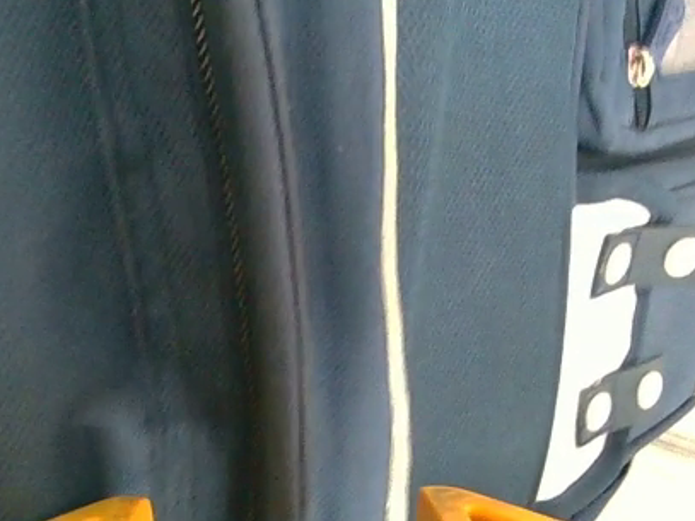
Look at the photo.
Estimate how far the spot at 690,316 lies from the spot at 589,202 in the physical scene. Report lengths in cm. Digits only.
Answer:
11.2
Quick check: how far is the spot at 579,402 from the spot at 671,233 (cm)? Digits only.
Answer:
7.4
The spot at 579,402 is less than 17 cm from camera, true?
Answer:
Nope.
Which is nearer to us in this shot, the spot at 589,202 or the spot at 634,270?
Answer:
spot at 589,202
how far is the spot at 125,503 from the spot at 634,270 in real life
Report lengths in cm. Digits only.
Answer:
21.4
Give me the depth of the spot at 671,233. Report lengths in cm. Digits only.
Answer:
26.1
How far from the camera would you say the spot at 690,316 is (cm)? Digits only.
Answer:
29.5
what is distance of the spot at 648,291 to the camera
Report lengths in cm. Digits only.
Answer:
26.1
